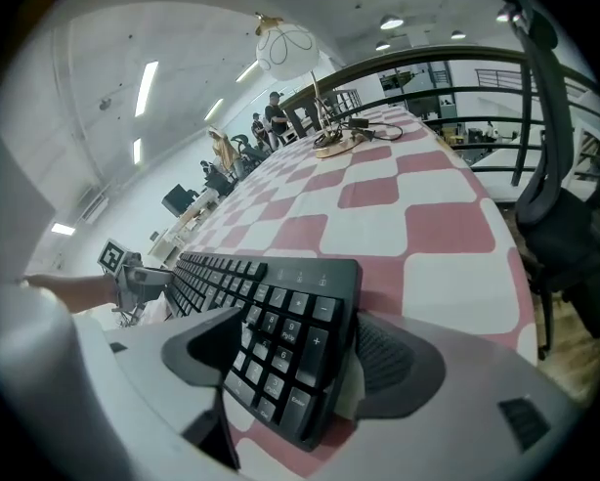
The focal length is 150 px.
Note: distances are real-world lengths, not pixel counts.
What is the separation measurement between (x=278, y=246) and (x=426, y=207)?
19.3 centimetres

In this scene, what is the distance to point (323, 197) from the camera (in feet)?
0.77

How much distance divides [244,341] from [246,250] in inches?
6.47

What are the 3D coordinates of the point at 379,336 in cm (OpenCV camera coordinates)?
(4.5, 5.5, 6.9)

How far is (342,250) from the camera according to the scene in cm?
15.3

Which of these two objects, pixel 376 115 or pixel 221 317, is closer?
pixel 221 317

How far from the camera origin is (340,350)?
8.1cm

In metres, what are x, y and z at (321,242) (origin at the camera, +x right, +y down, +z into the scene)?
(0.026, 0.003, 0.174)

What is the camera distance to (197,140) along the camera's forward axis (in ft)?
15.84

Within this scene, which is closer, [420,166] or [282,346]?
[282,346]

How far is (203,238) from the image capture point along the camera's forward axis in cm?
43.4

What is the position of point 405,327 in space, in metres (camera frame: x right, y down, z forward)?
(0.060, 0.050, 0.068)

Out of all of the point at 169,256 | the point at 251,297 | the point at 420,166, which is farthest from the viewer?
the point at 169,256

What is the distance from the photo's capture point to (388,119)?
14.70 inches

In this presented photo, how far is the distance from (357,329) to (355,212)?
0.446 ft

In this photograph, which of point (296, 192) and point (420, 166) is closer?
point (420, 166)

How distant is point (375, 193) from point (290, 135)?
3163mm

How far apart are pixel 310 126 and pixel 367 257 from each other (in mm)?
1250

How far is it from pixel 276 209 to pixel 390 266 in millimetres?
235

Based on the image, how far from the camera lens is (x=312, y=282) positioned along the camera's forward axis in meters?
0.11

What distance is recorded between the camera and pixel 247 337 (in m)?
0.10

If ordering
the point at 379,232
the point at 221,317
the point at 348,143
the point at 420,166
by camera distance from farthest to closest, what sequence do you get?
1. the point at 348,143
2. the point at 420,166
3. the point at 379,232
4. the point at 221,317

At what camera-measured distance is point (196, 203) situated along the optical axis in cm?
256.9
